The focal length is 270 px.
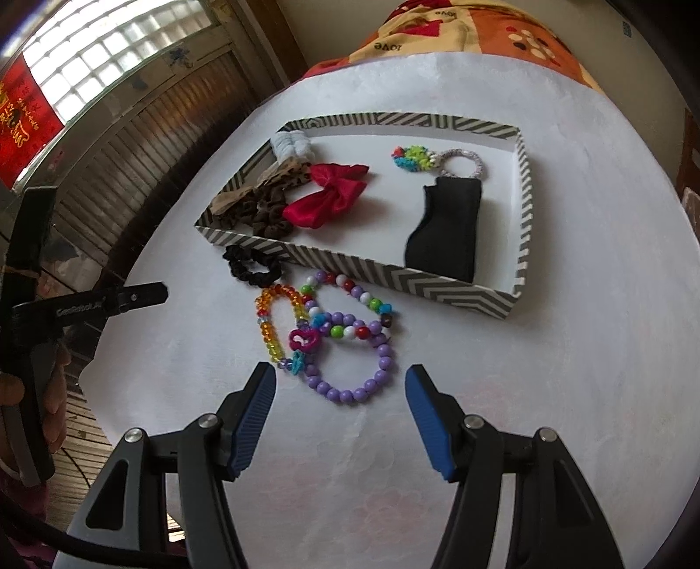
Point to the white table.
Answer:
(568,350)

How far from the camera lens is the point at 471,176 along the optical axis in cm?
22.6

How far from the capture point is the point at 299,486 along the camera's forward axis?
155 mm

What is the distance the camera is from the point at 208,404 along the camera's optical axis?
20.7 cm

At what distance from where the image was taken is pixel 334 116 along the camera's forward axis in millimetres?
311

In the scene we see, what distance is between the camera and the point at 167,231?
37.4cm

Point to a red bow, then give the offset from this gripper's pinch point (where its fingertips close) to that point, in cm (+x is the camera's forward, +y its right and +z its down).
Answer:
[327, 196], offset (11.5, -1.1, -13.5)

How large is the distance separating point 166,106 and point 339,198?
536mm

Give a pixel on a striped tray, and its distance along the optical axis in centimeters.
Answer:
(438, 286), 16.5 centimeters

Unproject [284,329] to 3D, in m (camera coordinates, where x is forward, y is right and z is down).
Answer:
(0.217, -0.044, 0.025)

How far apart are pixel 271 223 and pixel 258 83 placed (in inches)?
26.61

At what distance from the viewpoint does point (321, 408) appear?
0.586ft

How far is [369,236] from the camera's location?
0.234 metres

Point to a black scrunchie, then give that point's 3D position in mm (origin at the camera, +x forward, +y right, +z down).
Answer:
[251,265], at (262, -88, -35)

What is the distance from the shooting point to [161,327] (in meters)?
0.273

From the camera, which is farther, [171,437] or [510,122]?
[510,122]

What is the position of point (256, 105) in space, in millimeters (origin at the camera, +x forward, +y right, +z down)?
(614, -242, -575)

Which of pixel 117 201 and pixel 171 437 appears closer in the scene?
pixel 171 437

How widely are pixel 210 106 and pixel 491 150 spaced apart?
64.5 centimetres

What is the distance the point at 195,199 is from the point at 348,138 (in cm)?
27.3

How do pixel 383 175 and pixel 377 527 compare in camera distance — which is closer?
pixel 377 527
